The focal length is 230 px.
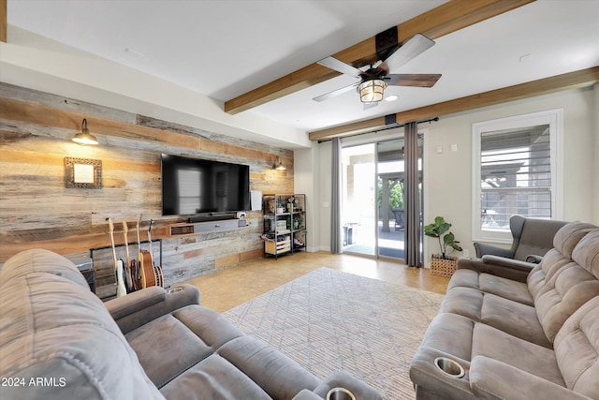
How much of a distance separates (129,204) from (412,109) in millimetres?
4658

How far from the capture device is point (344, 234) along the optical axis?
573 cm

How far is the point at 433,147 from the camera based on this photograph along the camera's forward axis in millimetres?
4152

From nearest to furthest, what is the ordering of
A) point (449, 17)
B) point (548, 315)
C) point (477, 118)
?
point (548, 315)
point (449, 17)
point (477, 118)

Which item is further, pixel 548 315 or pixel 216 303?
pixel 216 303

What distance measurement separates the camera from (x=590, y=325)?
112cm

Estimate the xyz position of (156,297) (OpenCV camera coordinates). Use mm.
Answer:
(-986, 673, 1601)

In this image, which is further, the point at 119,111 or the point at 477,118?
the point at 477,118

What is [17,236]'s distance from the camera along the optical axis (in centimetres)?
240

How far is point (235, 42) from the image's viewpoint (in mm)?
2246

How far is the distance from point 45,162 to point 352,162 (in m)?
5.15

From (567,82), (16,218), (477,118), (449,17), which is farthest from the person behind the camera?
(477,118)

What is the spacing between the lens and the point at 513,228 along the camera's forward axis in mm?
3170

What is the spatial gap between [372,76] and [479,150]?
270 cm

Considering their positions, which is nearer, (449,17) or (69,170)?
(449,17)

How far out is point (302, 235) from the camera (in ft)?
18.7

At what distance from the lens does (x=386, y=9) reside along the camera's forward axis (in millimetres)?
1874

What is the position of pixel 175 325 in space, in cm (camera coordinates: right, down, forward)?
(-78, 79, 146)

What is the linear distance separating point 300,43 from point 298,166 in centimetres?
357

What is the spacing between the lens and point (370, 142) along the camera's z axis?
5.01m

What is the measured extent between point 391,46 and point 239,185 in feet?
10.6

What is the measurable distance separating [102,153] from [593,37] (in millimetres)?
5406

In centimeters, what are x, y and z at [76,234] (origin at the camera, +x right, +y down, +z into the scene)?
(-264, 41, 274)
